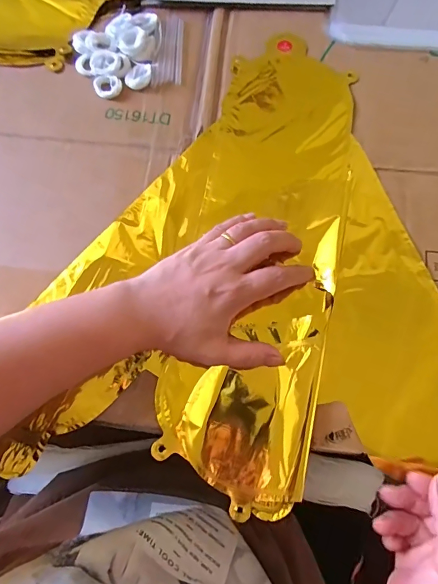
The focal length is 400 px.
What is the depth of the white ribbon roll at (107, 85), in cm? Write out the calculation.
Endpoints: (93, 86), (122, 86)
Physical span ≈ 2.9 cm
Span in pixels = 122 - 93 = 29 px
Distance = focal length × physical span / span in pixels = 400 × 2.9 / 29 = 40.0 cm
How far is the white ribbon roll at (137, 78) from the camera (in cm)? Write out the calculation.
Endpoints: (124, 76), (151, 76)
Physical span ≈ 2.7 cm
Span in pixels = 151 - 124 = 27 px
Distance = focal length × physical span / span in pixels = 400 × 2.7 / 27 = 40.0 cm
